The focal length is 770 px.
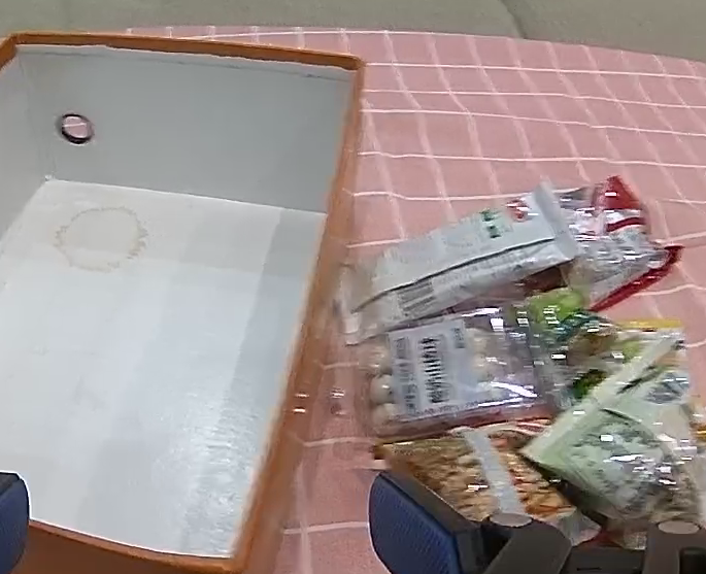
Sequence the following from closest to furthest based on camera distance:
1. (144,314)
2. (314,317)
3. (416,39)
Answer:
1. (314,317)
2. (144,314)
3. (416,39)

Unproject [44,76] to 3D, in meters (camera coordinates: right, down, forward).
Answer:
(-0.190, -0.135, 0.444)

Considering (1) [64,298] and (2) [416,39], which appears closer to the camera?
(1) [64,298]

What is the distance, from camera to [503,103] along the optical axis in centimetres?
62.2

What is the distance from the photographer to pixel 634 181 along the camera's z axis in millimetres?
566

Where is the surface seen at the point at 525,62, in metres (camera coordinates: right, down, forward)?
(0.165, -0.205, 0.681)

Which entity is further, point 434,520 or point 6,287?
point 6,287

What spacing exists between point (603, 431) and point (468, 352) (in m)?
0.090

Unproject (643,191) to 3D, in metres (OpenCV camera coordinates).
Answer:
(0.226, -0.073, 0.559)

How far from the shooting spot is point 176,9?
27.97 inches

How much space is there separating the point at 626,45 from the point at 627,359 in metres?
0.482

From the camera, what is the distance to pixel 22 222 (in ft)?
1.541

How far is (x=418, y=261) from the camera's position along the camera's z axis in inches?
17.36

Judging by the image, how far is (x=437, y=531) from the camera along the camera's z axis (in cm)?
11.2

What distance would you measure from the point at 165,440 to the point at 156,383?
36 mm

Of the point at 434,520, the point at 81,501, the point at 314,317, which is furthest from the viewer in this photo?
the point at 81,501

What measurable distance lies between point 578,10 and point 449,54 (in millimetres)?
221

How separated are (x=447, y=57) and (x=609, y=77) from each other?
15.7cm

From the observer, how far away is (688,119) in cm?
64.7

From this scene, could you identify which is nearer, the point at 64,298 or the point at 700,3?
the point at 64,298

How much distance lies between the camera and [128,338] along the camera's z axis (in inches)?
16.24

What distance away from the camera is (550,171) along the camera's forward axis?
1.847 feet

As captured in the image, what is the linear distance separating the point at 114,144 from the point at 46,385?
175 millimetres
